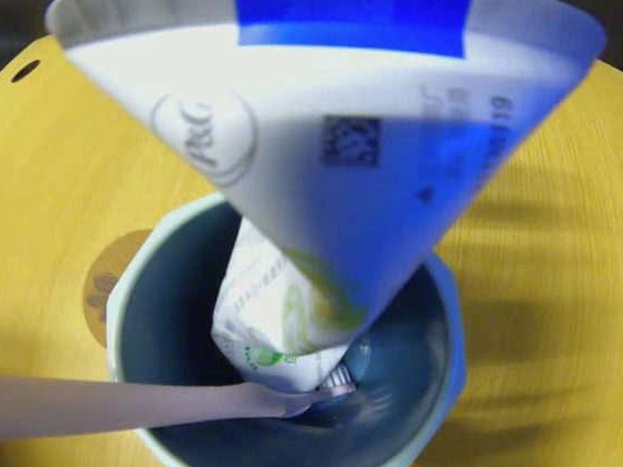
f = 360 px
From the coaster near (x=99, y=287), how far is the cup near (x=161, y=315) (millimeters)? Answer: 145 millimetres
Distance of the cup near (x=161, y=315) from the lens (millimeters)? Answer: 95 millimetres
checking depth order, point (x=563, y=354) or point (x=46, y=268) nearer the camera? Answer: point (x=563, y=354)
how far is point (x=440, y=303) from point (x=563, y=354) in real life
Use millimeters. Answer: 171 millimetres
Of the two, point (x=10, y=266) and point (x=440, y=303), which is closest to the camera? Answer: point (x=440, y=303)
